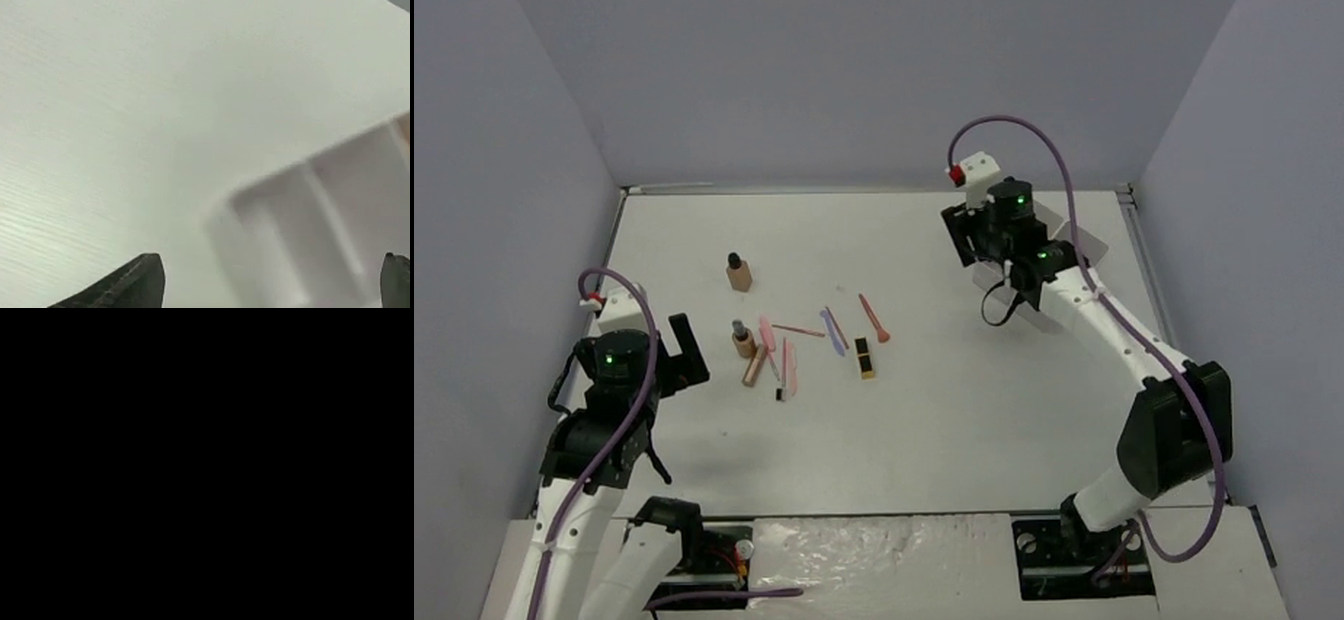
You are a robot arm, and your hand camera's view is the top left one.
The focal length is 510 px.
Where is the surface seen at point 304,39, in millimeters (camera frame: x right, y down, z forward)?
(81, -92, 412)

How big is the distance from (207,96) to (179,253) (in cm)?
11.7

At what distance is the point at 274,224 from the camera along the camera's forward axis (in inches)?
14.34

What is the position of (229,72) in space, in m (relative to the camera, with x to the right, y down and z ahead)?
(0.019, -0.062, 0.393)

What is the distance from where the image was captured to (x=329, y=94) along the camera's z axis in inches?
15.87

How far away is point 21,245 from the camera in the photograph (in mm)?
336

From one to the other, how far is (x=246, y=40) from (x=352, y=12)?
0.330ft

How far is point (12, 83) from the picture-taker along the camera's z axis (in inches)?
14.26

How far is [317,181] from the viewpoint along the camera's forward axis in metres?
0.373

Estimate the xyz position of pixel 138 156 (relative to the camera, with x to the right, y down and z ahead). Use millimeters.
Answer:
(-45, 2, 364)

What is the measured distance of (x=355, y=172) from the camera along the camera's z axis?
13.97 inches

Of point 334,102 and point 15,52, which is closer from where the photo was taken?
point 15,52

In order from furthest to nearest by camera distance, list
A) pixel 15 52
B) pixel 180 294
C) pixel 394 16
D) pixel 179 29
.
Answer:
1. pixel 394 16
2. pixel 179 29
3. pixel 15 52
4. pixel 180 294

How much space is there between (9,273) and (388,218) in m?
0.249

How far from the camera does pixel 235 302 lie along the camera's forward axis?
1.144 feet

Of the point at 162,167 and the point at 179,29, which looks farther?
the point at 179,29

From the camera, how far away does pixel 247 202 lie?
0.367 metres

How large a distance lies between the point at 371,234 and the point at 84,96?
0.228 metres

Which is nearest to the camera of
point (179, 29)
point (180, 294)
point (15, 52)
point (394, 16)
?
point (180, 294)

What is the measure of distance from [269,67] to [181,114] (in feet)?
0.263

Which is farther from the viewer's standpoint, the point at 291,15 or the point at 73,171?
the point at 291,15

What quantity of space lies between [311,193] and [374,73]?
123 mm

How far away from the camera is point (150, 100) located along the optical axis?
376 millimetres
